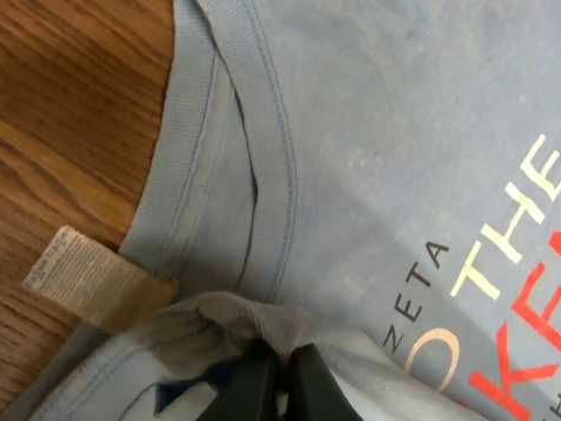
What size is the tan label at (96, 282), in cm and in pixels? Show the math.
True size ≈ 4.5 cm
Edges: (43, 255), (152, 312)
Size in the image = √((152 - 43)² + (312 - 255)²) = 123 px
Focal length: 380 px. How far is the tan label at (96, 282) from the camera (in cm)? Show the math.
Depth = focal length × true size / size in the image = 380 × 4.5 / 123 = 13.9 cm
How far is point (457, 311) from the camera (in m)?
0.197
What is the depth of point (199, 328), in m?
0.149
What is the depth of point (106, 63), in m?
0.136
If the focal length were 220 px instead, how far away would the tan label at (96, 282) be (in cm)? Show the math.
Depth = focal length × true size / size in the image = 220 × 4.5 / 123 = 8.0 cm
